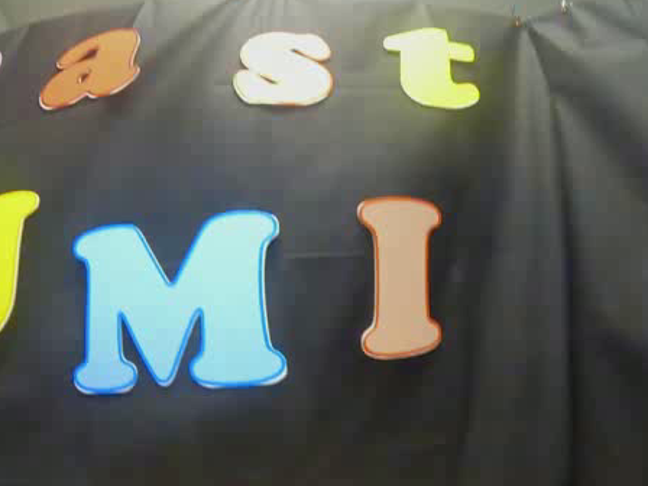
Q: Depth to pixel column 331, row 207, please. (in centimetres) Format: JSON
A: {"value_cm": 85.8}
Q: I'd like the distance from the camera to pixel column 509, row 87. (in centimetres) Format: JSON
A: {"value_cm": 103.6}
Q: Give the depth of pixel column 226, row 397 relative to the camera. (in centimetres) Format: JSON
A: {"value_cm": 72.9}
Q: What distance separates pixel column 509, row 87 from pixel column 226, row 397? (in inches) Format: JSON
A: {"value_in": 38.8}
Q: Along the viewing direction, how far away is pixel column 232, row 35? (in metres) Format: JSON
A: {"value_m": 0.909}
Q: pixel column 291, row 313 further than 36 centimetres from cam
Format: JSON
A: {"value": true}
